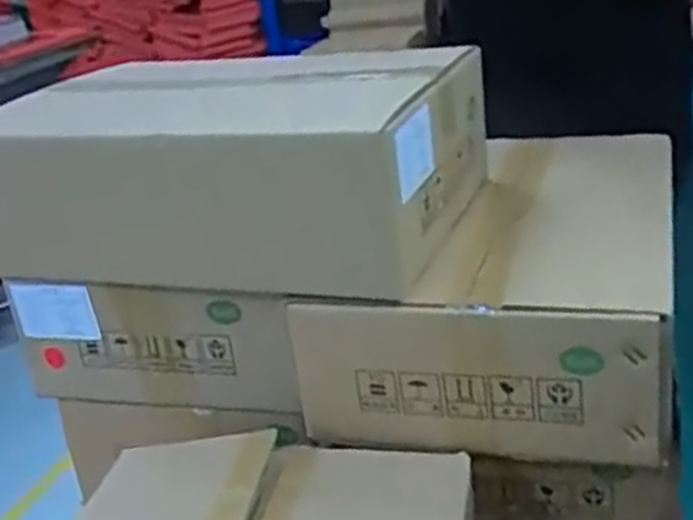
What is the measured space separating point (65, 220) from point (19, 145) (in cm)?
7.8

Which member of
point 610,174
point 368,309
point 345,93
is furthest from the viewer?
point 610,174

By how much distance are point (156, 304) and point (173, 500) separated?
194 millimetres

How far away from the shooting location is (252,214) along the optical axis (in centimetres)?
73.3

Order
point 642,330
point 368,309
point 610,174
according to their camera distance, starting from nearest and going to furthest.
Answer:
point 642,330 < point 368,309 < point 610,174

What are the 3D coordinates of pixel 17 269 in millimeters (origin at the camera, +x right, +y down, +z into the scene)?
(-315, 9, 852)

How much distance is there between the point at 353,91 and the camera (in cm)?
84.3

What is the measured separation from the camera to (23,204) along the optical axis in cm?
82.7

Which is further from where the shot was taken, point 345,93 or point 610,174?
point 610,174

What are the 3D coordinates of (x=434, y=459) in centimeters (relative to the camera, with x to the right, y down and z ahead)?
(7.5, 16.8, 74.4)

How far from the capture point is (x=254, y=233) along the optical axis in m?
0.749

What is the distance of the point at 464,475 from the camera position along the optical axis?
0.730 metres

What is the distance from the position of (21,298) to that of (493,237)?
1.550ft

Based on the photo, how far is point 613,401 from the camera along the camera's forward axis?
2.242 ft

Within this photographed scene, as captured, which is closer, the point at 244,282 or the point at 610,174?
the point at 244,282

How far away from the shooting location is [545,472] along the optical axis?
0.808 meters

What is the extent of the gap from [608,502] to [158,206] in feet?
1.593

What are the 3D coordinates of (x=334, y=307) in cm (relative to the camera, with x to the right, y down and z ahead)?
(-1.0, 3.9, 73.4)

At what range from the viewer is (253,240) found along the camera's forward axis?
75.7cm

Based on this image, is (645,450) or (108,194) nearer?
(645,450)

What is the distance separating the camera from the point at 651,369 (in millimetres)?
665

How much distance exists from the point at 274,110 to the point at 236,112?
0.134ft

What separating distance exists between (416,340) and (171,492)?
0.784ft
